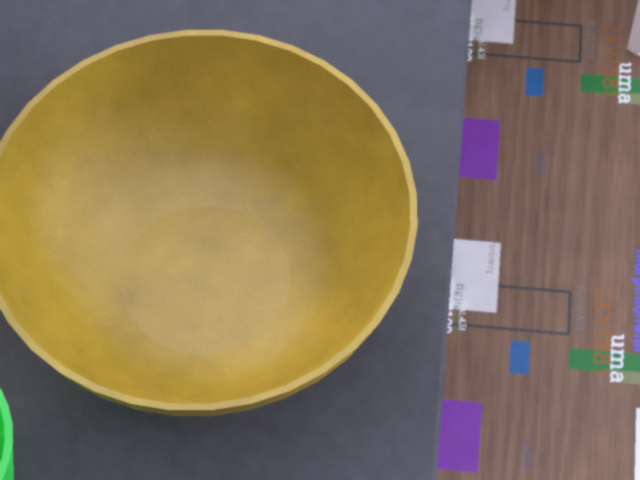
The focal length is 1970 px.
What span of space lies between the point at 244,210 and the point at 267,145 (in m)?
0.032

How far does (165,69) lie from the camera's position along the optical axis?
35.21 inches

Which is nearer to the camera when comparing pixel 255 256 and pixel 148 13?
pixel 255 256

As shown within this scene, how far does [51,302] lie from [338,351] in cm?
13.1

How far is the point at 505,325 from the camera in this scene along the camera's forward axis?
1.798m

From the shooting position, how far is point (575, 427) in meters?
1.748

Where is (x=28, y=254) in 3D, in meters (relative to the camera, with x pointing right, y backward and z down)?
(-0.128, -0.867, 0.006)

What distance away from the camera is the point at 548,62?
193.9 cm

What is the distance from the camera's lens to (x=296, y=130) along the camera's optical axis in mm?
901

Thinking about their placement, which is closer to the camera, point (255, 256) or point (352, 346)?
point (352, 346)

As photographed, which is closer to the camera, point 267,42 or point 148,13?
point 267,42

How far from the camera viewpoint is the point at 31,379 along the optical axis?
87.4 centimetres

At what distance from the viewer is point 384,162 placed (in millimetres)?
867

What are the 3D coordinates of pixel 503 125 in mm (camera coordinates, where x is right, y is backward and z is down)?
(177, -1903, -111)

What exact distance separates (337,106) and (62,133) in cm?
12.4

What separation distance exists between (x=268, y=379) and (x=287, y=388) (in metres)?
0.057

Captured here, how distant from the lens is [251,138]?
910 mm
